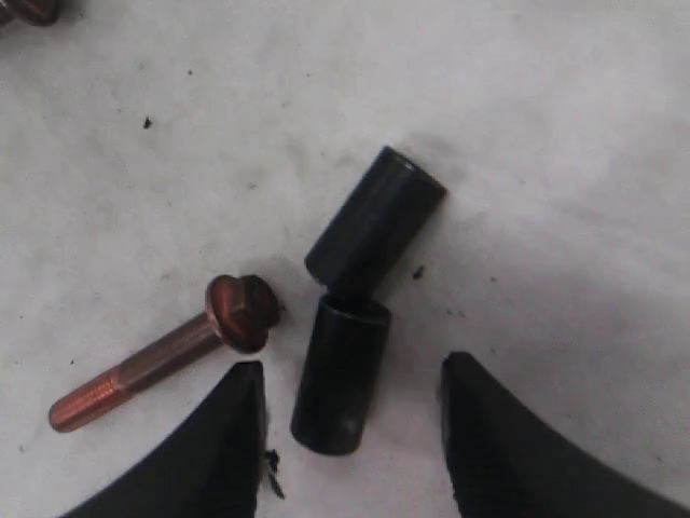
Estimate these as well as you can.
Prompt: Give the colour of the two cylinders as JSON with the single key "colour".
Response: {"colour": "black"}

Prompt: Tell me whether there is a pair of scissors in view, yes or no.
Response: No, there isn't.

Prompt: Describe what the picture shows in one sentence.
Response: Two black cylinders lie end to end on a pale, speckled surface beside a copper-coloured flanged bolt, with part of a similar item at the top left and dark gripper fingers at the bottom.

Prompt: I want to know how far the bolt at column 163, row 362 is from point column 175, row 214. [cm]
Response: Approximately 3.7 cm

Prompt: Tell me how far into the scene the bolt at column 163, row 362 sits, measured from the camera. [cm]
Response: Approximately 13.2 cm

